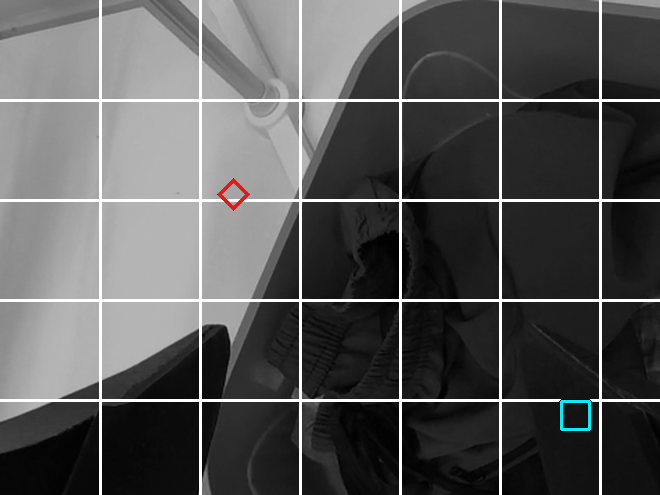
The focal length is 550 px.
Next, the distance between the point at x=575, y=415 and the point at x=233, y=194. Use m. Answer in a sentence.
The distance is about 0.521 meters.
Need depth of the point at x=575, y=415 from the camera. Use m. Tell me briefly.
Depth: 0.103 meters.
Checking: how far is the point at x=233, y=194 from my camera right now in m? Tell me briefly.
Looks like 0.594 meters.
